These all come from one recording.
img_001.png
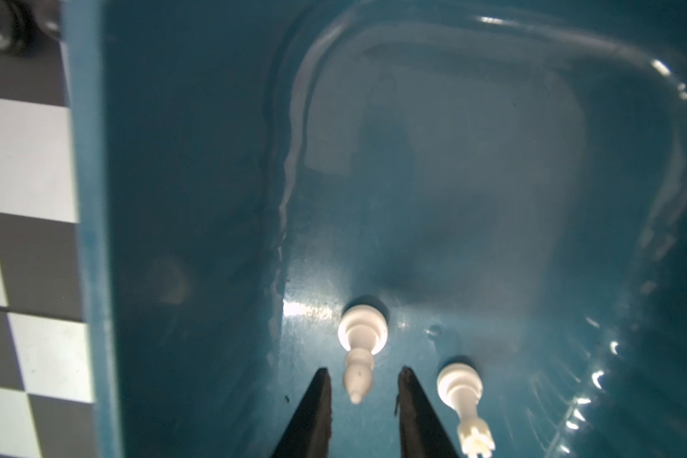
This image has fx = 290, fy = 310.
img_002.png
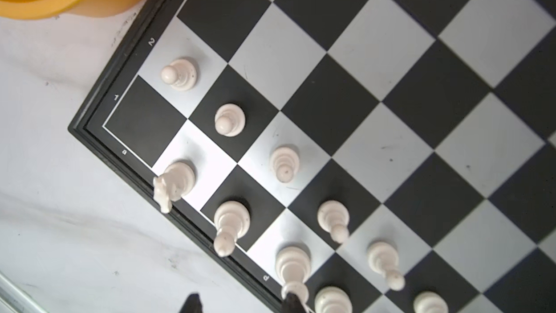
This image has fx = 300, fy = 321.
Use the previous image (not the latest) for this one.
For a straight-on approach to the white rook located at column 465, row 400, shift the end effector 41 mm right and 20 mm down.
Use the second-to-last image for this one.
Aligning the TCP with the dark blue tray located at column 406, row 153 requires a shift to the right.
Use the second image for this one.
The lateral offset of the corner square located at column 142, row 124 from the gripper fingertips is 52 mm left.
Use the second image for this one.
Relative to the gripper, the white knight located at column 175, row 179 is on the left.
